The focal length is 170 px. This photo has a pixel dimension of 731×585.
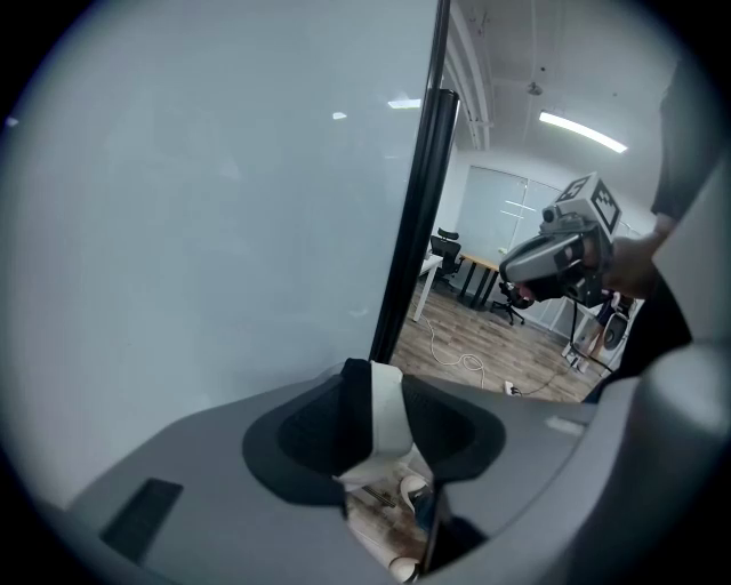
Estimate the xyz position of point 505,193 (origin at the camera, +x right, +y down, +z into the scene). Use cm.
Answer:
(231.6, -163.7, 221.1)

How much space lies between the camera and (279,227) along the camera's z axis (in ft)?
0.17

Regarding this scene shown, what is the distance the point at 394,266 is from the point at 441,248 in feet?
8.92

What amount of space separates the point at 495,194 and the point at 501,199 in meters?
0.14

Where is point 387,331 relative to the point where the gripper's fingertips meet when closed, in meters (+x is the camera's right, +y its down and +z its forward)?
(0.013, -0.012, 0.063)

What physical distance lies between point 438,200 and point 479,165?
3583mm

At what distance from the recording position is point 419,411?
7.6 cm

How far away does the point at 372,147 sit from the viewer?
0.07 meters

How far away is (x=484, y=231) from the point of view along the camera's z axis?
2549mm

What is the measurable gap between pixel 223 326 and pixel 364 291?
8.3 centimetres

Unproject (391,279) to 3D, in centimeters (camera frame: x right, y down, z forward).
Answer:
(2.0, -1.0, 14.2)

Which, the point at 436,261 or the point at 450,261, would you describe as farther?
the point at 450,261

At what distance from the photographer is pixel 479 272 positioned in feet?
8.45

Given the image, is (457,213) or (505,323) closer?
(505,323)

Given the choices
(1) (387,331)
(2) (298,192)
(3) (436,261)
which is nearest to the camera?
(2) (298,192)

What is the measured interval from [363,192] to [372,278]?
0.06 metres

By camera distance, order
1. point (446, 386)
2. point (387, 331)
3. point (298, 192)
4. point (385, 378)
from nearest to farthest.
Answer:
1. point (298, 192)
2. point (446, 386)
3. point (385, 378)
4. point (387, 331)

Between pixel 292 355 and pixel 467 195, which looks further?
pixel 467 195

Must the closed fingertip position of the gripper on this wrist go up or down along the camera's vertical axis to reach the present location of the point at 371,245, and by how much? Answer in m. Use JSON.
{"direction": "up", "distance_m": 0.081}

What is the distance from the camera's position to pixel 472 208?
2.56 meters

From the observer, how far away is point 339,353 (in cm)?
12.0

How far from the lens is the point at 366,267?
0.11 metres

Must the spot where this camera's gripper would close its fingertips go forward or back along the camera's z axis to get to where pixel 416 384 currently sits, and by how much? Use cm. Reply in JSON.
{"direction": "back", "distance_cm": 2.5}

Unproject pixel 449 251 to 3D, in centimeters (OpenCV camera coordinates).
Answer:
(127.3, -60.8, 249.8)

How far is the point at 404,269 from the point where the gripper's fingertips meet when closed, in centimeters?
8.2

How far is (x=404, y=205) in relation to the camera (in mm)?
115

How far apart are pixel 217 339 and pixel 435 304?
2.49m
